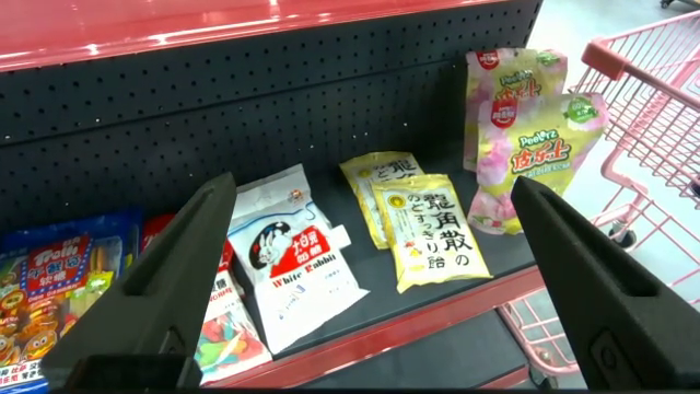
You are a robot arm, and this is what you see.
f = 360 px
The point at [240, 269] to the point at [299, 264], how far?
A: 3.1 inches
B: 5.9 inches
A
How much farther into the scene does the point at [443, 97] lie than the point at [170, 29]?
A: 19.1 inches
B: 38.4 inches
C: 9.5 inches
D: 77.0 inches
A
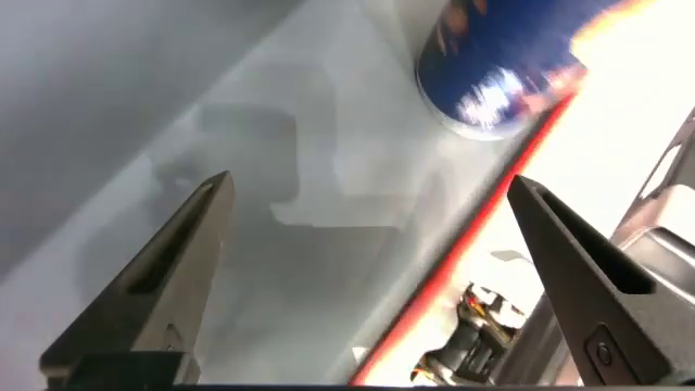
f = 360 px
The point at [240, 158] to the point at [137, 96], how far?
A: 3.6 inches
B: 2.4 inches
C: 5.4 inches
B
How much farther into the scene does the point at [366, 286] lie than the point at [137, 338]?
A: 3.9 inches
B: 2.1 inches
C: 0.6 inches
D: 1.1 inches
A
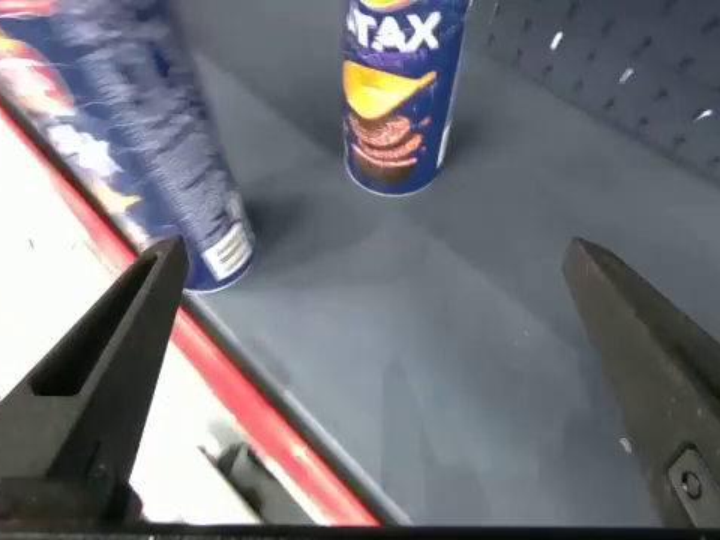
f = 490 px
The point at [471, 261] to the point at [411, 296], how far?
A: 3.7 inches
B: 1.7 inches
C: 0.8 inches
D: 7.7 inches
B
